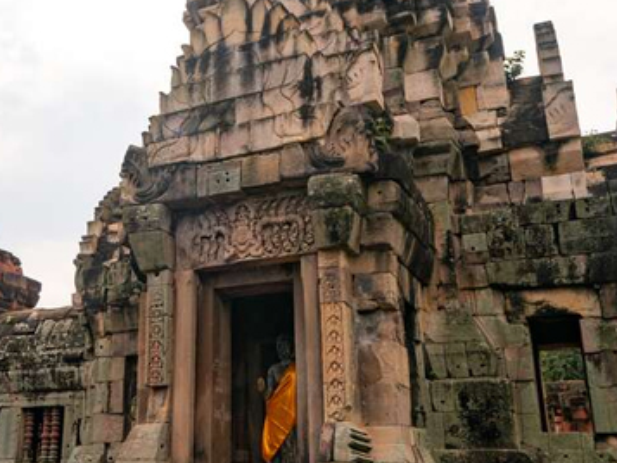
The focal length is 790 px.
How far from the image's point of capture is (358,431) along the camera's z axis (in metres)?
8.16

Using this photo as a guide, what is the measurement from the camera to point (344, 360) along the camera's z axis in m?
8.34

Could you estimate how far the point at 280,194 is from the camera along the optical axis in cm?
915

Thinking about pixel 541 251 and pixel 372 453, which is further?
pixel 541 251

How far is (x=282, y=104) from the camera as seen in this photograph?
9.32 m

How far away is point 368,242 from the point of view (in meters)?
8.77

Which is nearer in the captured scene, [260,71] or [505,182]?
[260,71]

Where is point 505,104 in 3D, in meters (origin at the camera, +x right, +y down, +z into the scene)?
(2.79, -1.85, 11.78)

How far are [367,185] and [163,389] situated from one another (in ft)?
10.7

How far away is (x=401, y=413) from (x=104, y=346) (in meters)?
4.79

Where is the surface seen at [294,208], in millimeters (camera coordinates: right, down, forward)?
(-173, -277, 9076)

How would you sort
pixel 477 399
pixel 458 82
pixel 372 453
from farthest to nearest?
pixel 458 82
pixel 477 399
pixel 372 453

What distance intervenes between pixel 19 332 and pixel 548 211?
853cm

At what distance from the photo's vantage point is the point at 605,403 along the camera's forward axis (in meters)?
9.99

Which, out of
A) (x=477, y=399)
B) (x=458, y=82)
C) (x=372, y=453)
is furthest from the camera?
(x=458, y=82)

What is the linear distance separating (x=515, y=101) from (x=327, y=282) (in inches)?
192

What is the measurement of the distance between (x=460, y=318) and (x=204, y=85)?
4.38 meters

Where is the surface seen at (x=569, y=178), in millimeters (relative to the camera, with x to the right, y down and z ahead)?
(3368, -720, 10916)

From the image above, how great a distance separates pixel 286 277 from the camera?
9.30 meters

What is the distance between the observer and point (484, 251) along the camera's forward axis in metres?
10.7

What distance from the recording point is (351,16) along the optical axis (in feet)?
36.4

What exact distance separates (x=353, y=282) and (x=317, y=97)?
7.15ft

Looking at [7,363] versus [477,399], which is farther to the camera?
[7,363]
